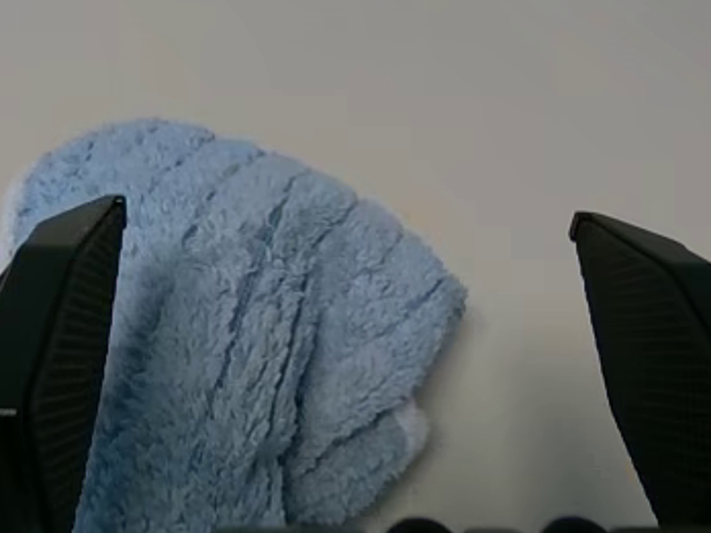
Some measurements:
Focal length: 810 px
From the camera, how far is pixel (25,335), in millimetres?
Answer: About 88 mm.
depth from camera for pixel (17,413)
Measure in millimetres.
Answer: About 79 mm.
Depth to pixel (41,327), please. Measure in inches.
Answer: About 3.5 in.
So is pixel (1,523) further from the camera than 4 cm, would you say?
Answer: Yes.
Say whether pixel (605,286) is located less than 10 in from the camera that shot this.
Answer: Yes.
